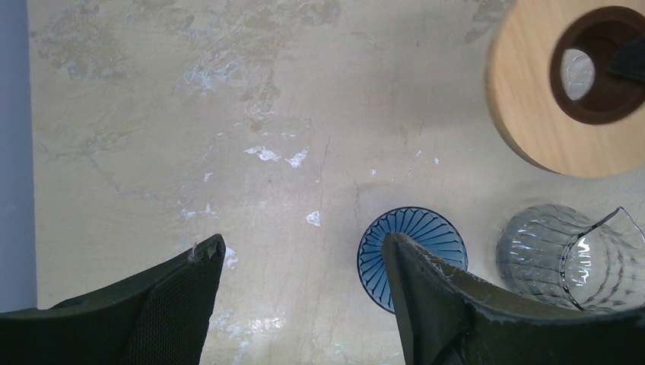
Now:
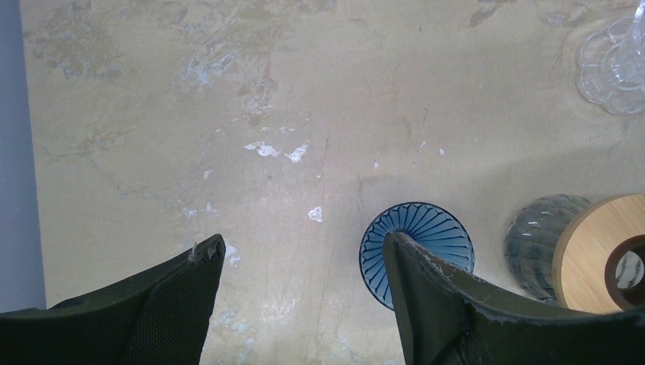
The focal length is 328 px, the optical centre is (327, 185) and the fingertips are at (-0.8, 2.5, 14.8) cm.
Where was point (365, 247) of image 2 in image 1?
[363, 249]
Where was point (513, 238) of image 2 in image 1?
[503, 245]
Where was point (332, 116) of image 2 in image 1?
[332, 124]
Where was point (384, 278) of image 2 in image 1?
[382, 279]
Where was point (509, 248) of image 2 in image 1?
[501, 255]
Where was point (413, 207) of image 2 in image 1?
[410, 211]
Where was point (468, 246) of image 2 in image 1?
[461, 251]
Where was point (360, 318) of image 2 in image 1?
[354, 321]
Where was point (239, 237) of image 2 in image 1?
[237, 239]
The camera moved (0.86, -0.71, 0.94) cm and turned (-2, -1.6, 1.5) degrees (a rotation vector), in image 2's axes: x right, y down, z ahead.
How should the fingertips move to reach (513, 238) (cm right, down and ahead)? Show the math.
Same point in image 1: (503, 245)
Lens distortion: small
Without the rotation = (503, 245) rotated by (2, 1.6, -1.5) degrees = (515, 229)
Disparity in y = 229 - 238 = -9 px, too small to triangulate
Estimated depth ≈ 32.5 cm
Right of the camera ≈ 18.6 cm
Down from the camera ≈ 5.3 cm
From the fingertips = (right, down, depth) - fingertips = (18.6, 5.3, 32.5) - (-0.8, 2.5, 14.8) = (19.4, 2.8, 17.7) cm
Would the fingertips close on that exact spot? no
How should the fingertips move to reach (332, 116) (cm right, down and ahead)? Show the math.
Same point in image 1: (332, 124)
Lens distortion: small
Without the rotation = (332, 124) rotated by (2, 1.6, -1.5) degrees = (339, 112)
Disparity in x = 339 - 332 = 7 px, too small to triangulate
Estimated depth ≈ 36.2 cm
Right of the camera = (x - centre x) · depth / focal length = (332 - 327) · 36.2 / 328 = 0.6 cm
Down from the camera = (y - centre y) · depth / focal length = (116 - 185) · 36.2 / 328 = -7.6 cm
From the fingertips = (right, down, depth) - fingertips = (0.6, -7.6, 36.2) - (-0.8, 2.5, 14.8) = (1.4, -10.1, 21.4) cm
Would the fingertips close on that exact spot? no
